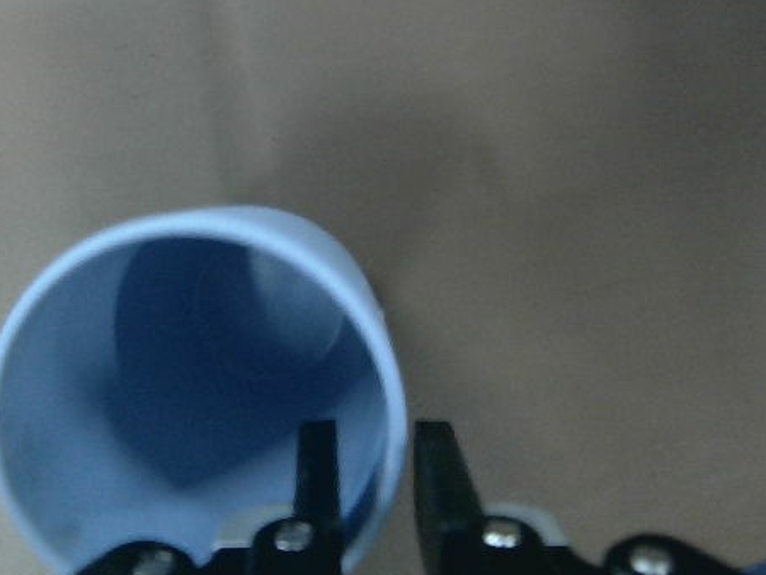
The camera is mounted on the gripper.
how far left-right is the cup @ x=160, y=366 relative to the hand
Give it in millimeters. Left: 53 millimeters.
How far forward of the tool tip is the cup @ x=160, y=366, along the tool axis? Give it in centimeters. 4.0 centimeters.
